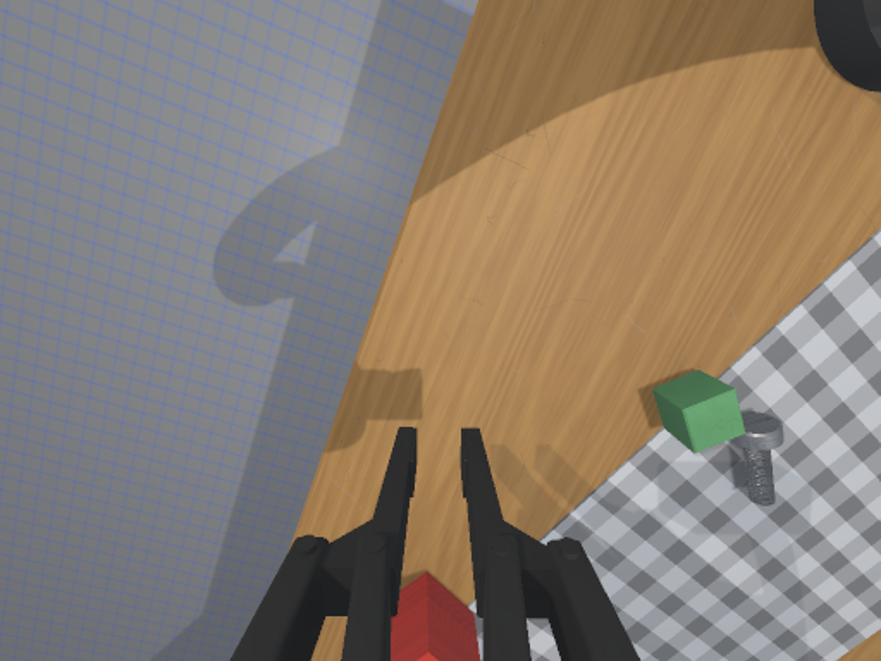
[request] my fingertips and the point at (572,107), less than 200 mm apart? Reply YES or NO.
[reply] YES
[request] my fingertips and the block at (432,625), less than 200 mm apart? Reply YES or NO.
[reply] YES
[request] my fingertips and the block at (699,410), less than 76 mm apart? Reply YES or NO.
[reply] NO
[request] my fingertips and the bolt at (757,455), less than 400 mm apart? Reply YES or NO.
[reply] YES
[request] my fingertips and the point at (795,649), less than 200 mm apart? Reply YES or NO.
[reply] NO
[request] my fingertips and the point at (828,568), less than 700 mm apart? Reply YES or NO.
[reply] YES
